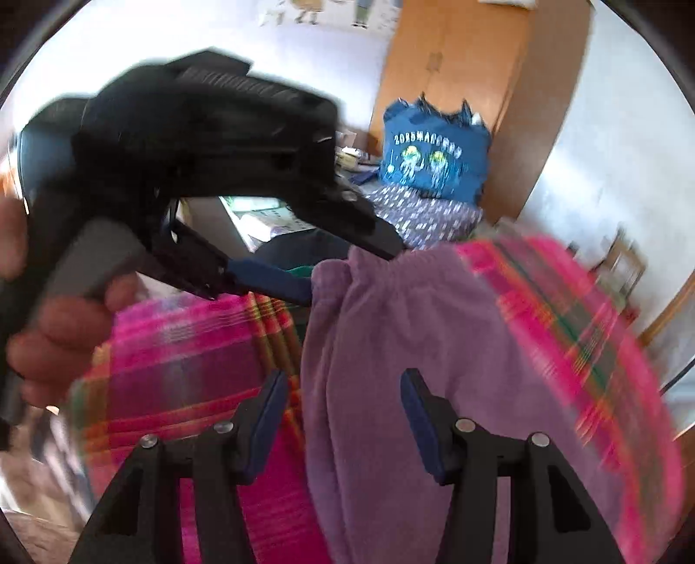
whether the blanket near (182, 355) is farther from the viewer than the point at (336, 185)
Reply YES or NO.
YES.
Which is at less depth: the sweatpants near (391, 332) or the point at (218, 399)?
point at (218, 399)
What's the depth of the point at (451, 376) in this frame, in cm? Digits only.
15.7
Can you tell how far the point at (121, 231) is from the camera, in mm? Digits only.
64
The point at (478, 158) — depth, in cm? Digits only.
55.6
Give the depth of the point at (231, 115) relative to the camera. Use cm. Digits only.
6.7
